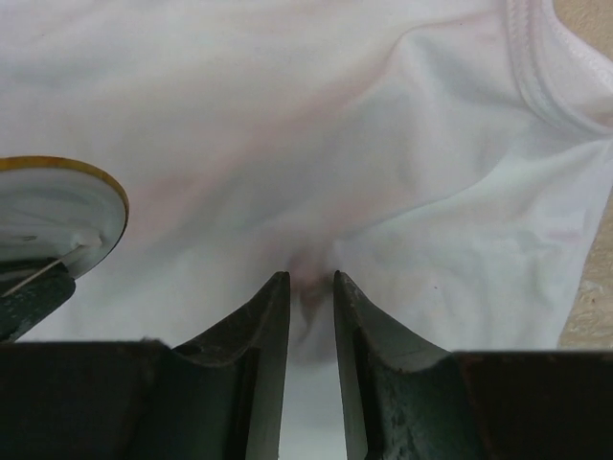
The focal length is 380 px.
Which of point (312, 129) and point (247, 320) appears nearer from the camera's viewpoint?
point (247, 320)

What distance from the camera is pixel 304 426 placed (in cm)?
16.7

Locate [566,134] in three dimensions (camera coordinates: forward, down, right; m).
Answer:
(0.128, -0.035, 0.087)

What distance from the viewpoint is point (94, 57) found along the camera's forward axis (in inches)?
5.57

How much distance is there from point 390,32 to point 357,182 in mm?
53

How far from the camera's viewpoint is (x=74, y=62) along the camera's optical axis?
14.3 centimetres

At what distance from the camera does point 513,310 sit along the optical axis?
146 mm

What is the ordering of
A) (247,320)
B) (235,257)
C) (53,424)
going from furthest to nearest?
1. (235,257)
2. (247,320)
3. (53,424)

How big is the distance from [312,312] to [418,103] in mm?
89

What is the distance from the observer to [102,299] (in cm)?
16.4

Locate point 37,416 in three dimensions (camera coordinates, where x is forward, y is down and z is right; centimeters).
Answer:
(3.0, 1.5, -2.2)

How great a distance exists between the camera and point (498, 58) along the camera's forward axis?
0.395 ft

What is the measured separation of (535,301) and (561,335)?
21mm

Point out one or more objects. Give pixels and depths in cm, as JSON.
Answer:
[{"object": "brooch", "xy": [59, 213], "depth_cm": 7.5}]

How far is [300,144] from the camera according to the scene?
0.461 feet

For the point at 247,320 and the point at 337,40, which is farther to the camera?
the point at 337,40

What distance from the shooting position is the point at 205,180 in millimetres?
147

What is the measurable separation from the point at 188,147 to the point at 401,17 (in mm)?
90
